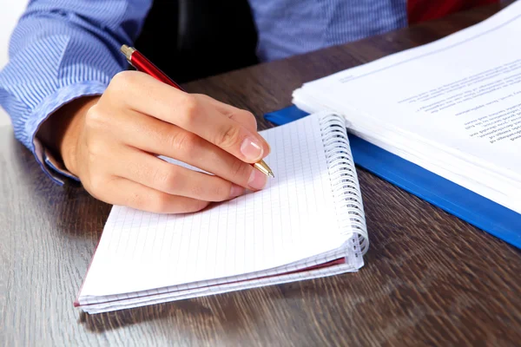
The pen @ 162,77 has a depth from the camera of 20.0 inches.
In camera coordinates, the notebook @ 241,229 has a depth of 17.9 inches.
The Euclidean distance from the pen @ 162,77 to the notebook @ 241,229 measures 4.7 inches.
